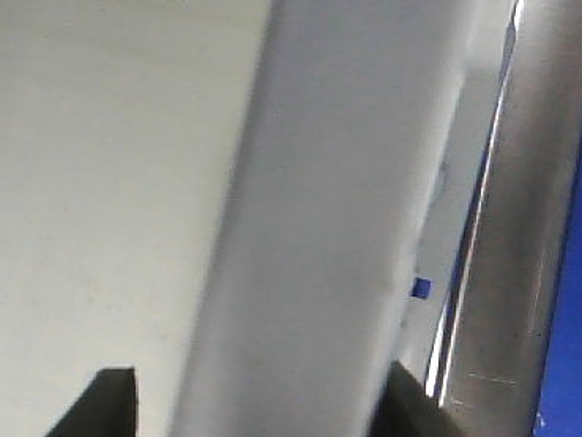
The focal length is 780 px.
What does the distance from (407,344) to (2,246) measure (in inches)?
6.37

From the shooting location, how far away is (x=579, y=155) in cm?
33.6

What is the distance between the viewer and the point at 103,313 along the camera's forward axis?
0.289 meters

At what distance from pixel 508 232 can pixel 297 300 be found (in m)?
0.250

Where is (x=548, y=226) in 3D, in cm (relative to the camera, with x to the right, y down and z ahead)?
(10.1, 0.3, 31.7)

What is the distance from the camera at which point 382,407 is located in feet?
0.349

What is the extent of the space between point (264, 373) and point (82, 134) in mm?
233

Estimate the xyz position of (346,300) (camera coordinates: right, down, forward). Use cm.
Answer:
(0.6, 0.8, 8.1)

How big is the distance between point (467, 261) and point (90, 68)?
165mm

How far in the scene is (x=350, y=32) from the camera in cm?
8.1

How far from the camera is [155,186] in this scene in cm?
28.7

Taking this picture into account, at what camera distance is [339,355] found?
0.082 meters

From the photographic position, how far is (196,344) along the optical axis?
0.082 m

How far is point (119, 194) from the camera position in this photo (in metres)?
0.291

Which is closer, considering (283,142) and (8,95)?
(283,142)

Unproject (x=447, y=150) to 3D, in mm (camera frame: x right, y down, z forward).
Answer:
(58, -25, 297)

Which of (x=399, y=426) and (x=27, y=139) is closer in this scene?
(x=399, y=426)

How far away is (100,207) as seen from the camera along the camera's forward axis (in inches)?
11.54

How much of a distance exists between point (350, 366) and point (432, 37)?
0.035m

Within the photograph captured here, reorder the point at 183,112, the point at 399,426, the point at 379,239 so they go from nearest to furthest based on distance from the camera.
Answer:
the point at 379,239 → the point at 399,426 → the point at 183,112

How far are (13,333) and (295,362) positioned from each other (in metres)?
0.243

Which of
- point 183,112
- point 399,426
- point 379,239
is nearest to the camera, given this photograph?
point 379,239

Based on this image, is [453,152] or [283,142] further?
[453,152]
